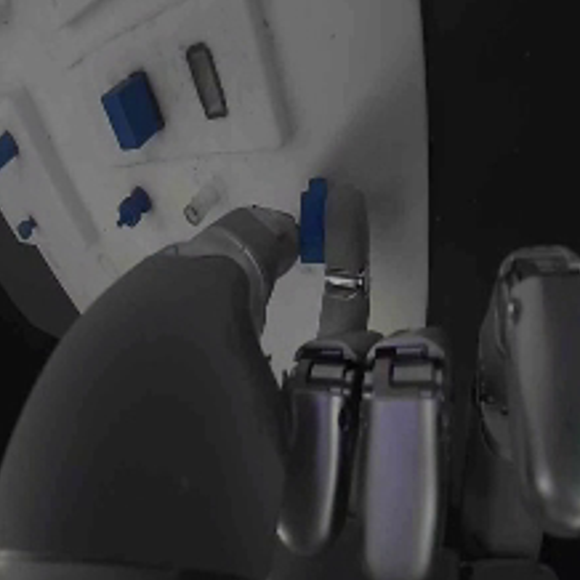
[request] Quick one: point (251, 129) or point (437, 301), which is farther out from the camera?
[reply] point (437, 301)
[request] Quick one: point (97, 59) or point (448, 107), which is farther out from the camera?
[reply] point (97, 59)
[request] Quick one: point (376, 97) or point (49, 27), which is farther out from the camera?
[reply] point (49, 27)
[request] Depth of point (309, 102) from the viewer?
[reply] about 0.124 meters
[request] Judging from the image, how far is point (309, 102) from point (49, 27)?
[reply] about 0.148 meters
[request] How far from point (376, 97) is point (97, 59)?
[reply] about 0.123 meters
